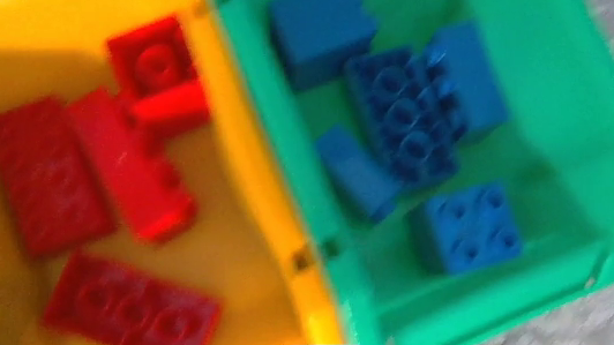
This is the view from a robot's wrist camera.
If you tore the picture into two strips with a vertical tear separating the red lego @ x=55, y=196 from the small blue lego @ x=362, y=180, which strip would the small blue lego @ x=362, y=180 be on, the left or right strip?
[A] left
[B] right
B
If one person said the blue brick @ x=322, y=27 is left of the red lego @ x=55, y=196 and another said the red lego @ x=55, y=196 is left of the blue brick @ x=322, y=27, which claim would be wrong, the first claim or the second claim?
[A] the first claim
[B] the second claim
A
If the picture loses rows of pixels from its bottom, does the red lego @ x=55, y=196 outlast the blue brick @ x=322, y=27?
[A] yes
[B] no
B
